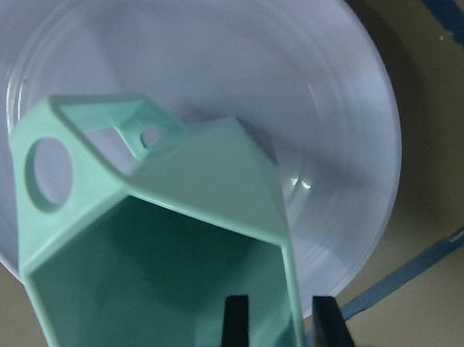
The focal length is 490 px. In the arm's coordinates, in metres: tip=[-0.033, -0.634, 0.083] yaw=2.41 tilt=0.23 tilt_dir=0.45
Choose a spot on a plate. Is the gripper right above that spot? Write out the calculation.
Plate: at (188, 13)
Going straight down, the gripper lands at: (279, 327)
Gap right in the picture ≈ -0.040 m
Gap up in the picture ≈ 0.097 m
Picture right, in the arm's axes = (cos(yaw), sin(yaw)) = (cos(2.41), sin(2.41)) = (-0.744, 0.668)
Picture up, in the arm's axes = (-sin(yaw), cos(yaw)) = (-0.668, -0.744)
Move = gap right × picture right + gap up × picture up = -0.040 × (-0.744, 0.668) + 0.097 × (-0.668, -0.744) = (-0.035, -0.099) m
Target = tip + move = (-0.033, -0.634) + (-0.035, -0.099) = (-0.068, -0.733) m
Length of the move = √((-0.035)² + (-0.099)²) = 0.105 m
Lined up (within 0.02 m)? 0.105 ≥ 0.02, so no
